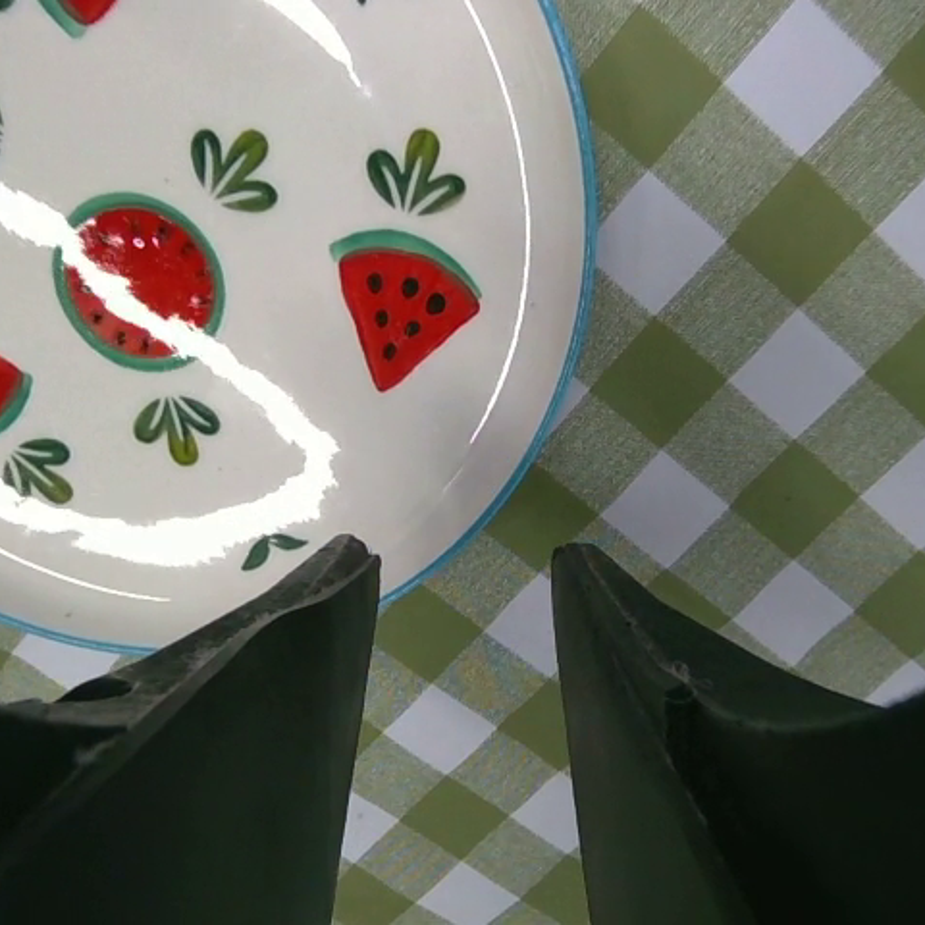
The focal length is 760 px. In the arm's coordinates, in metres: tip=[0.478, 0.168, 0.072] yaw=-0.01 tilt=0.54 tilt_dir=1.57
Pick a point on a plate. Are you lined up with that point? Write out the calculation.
Plate: at (290, 116)
Going straight down, the gripper lands at: (465, 478)
Gap right in the picture ≈ -0.039 m
Gap up in the picture ≈ 0.082 m
Picture right, in the arm's axes = (cos(yaw), sin(yaw)) = (cos(-0.01), sin(-0.01)) = (1.000, -0.010)
Picture up, in the arm's axes = (-sin(yaw), cos(yaw)) = (0.010, 1.000)
Move = gap right * picture right + gap up * picture up = -0.039 * (1.000, -0.010) + 0.082 * (0.010, 1.000) = (-0.038, 0.082) m
New position = tip + move = (0.478, 0.168) + (-0.038, 0.082) = (0.440, 0.250) m
Length of the move = sqrt((-0.038)^2 + 0.082^2) = 0.090 m
Lined up (within 0.02 m)? 0.090 >= 0.02, so no
